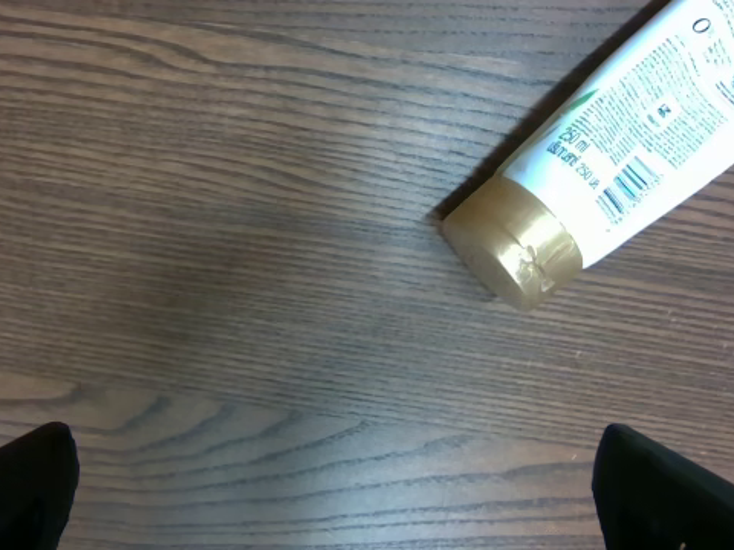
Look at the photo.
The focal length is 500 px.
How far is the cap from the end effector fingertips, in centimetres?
10.7
